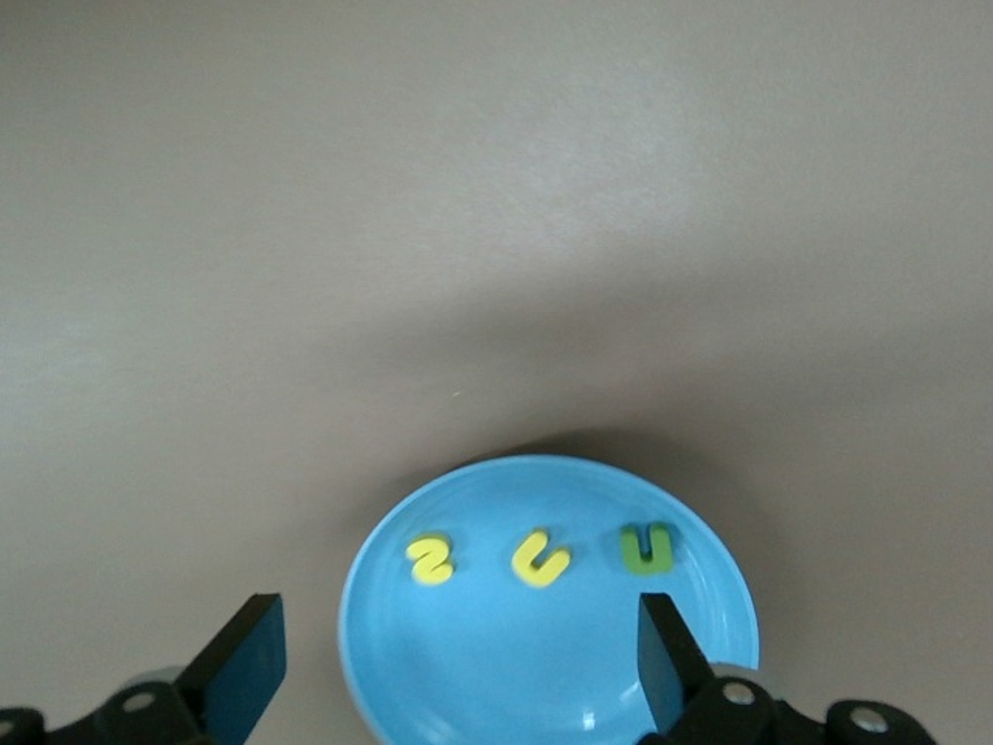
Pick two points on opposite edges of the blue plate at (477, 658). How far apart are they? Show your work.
Actual size ≈ 18.8 cm
Edge pixels: (343, 600), (750, 600)
Apparent size = 750 - 343 = 407 px
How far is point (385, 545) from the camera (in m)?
0.29
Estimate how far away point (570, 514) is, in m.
0.28
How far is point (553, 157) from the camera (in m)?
0.26
